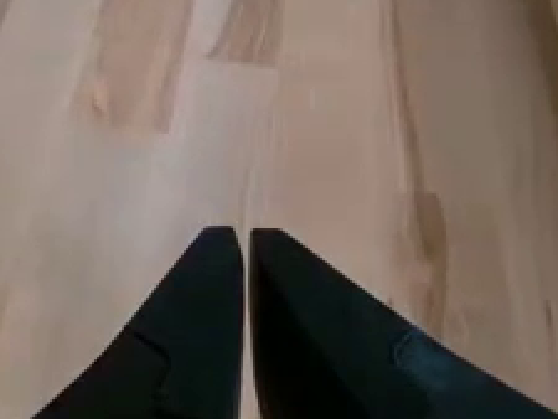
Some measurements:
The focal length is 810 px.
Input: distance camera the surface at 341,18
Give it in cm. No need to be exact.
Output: Somewhere near 40 cm.
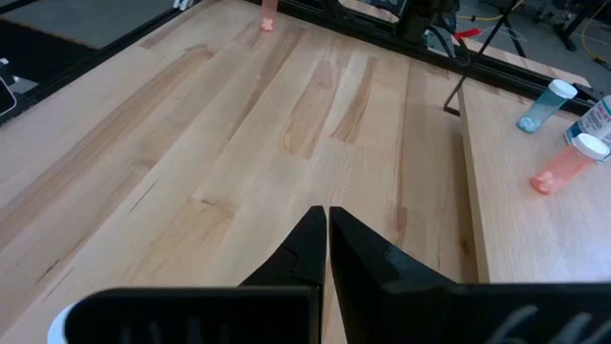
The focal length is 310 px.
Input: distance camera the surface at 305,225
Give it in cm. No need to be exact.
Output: Somewhere near 9 cm.
